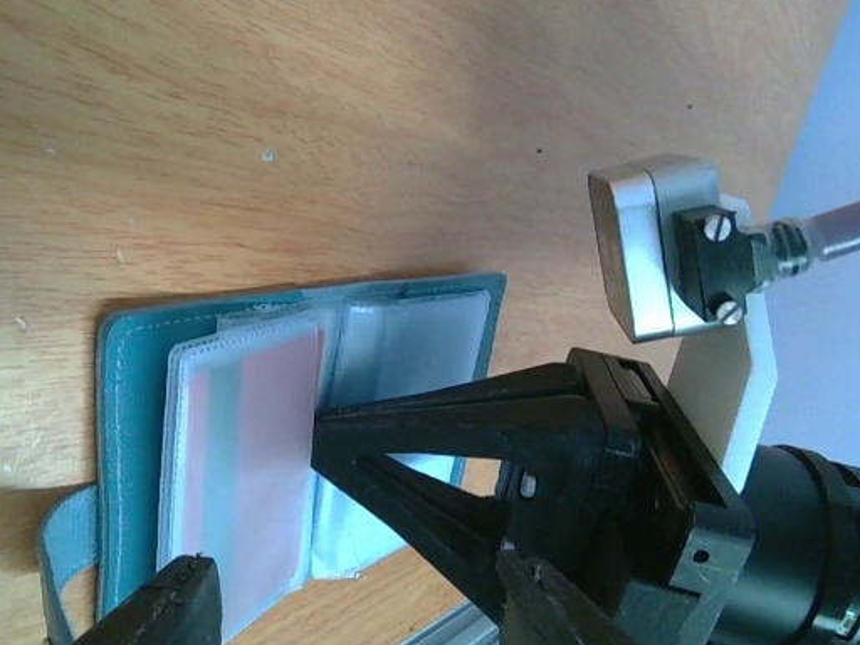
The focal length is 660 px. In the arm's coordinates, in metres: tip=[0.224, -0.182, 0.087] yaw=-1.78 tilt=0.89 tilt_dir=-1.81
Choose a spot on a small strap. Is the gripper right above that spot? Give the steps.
Small strap: at (68, 545)
Spot straight below the gripper: (78, 407)
Gap right in the image ≈ -0.011 m
Gap up in the image ≈ -0.030 m
Image right, in the arm's axes = (cos(yaw), sin(yaw)) = (cos(-1.78), sin(-1.78)) = (-0.208, -0.978)
Image up, in the arm's axes = (-sin(yaw), cos(yaw)) = (0.978, -0.208)
Move = gap right × image right + gap up × image up = -0.011 × (-0.208, -0.978) + (-0.030) × (0.978, -0.208) = (-0.027, 0.017) m
Goal = tip + move = (0.224, -0.182) + (-0.027, 0.017) = (0.197, -0.165) m
Distance to move = √((-0.027)² + 0.017²) = 0.032 m
Lined up (within 0.02 m)? 0.032 ≥ 0.02, so no
